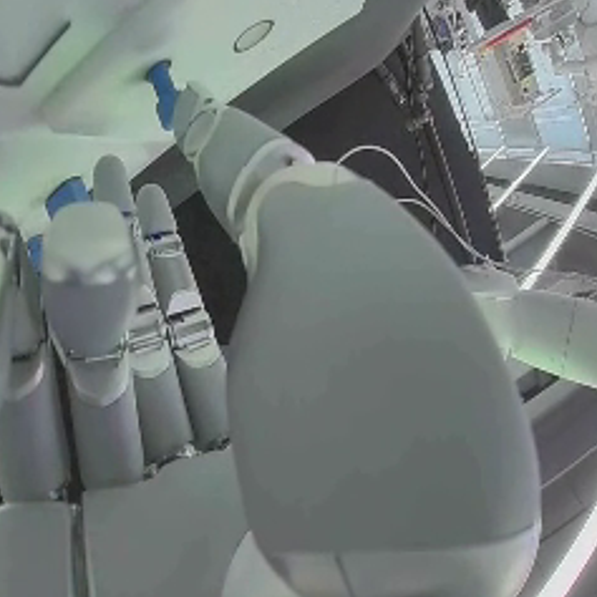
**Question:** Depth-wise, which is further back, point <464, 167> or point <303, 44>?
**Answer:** point <464, 167>

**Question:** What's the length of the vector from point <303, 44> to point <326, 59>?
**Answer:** about 4.3 inches

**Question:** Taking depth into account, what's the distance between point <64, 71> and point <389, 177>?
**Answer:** about 25.7 inches

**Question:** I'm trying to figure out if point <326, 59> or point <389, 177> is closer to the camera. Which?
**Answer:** point <326, 59>

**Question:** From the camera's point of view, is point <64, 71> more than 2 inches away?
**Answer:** yes

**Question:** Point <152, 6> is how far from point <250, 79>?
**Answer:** about 5.5 inches

